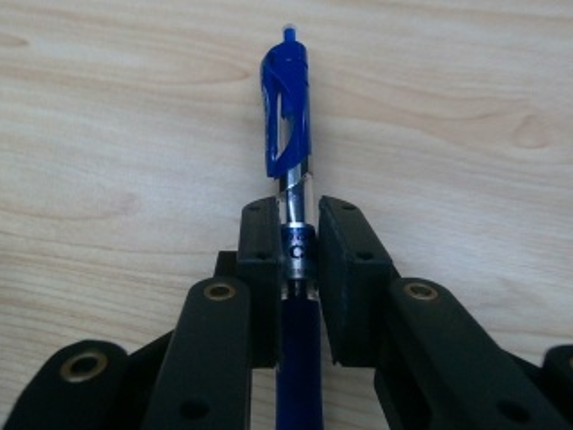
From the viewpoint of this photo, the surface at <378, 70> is fifteen centimetres away.
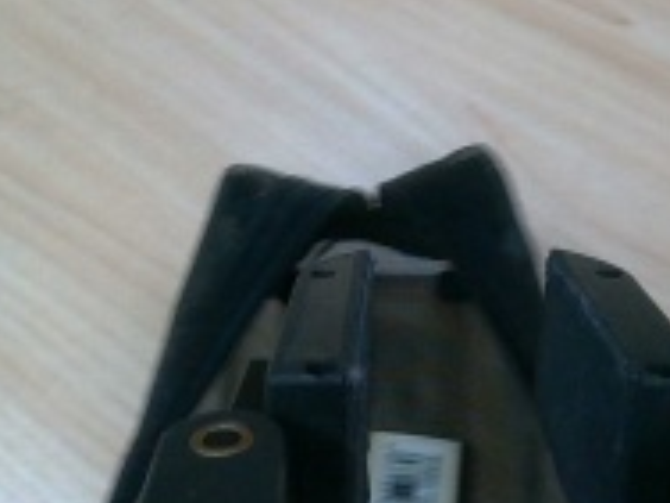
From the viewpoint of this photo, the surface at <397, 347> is twenty-one centimetres away.
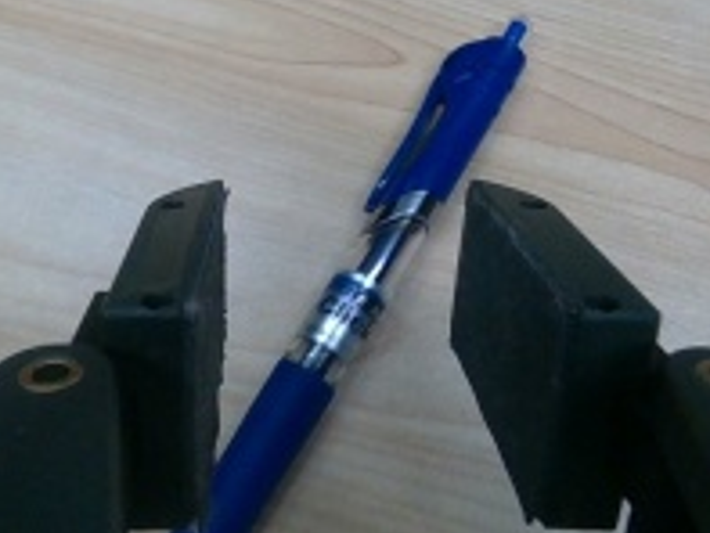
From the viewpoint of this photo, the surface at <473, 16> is nineteen centimetres away.
